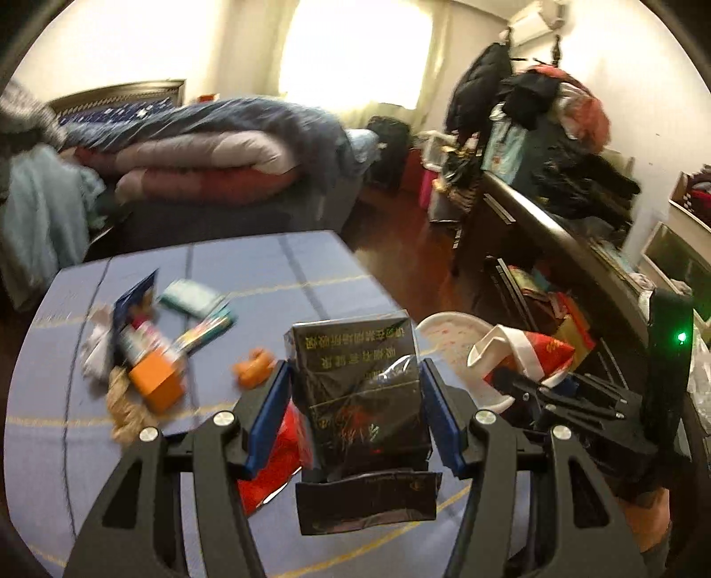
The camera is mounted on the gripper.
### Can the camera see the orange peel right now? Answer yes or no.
yes

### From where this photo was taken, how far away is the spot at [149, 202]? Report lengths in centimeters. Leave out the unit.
53.4

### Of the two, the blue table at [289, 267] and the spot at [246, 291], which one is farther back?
blue table at [289, 267]

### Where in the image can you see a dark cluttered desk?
[556, 209]

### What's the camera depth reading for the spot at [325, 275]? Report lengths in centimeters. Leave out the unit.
39.9

